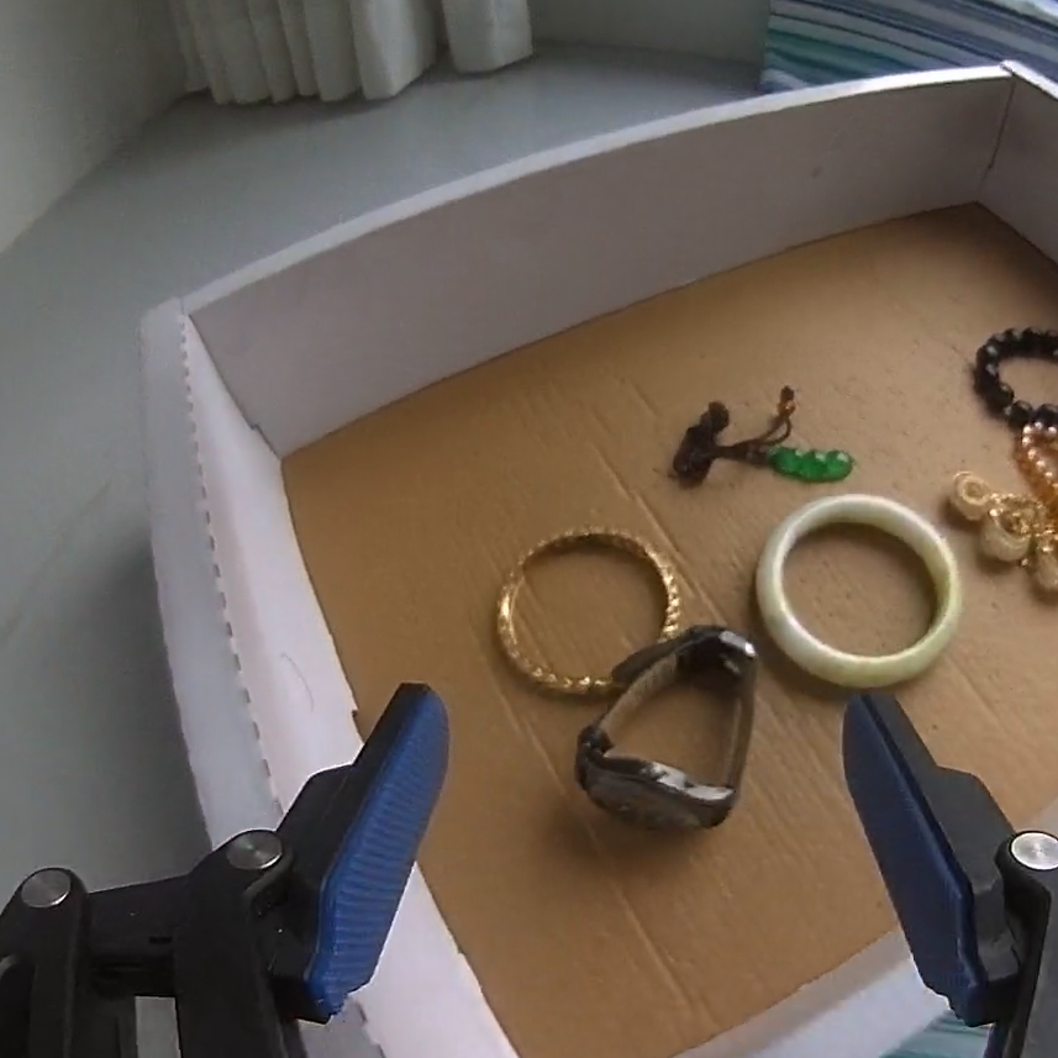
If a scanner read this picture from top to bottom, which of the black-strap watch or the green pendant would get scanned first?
the green pendant
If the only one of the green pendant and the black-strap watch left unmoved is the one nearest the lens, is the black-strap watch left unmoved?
yes
